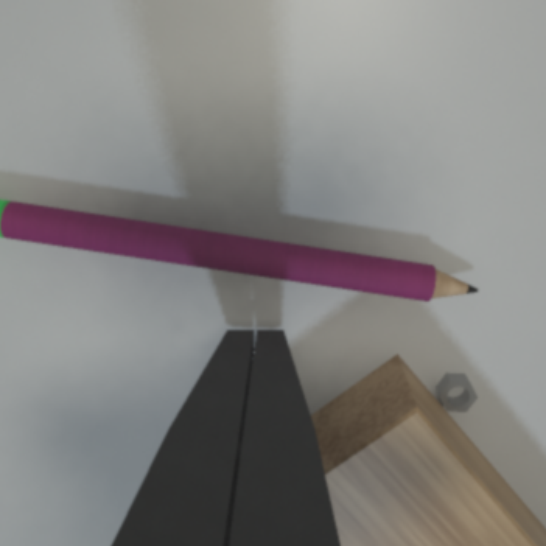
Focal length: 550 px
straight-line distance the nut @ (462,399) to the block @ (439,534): 36 millimeters
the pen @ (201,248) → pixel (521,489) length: 124 millimeters
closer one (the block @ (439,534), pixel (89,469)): the block @ (439,534)
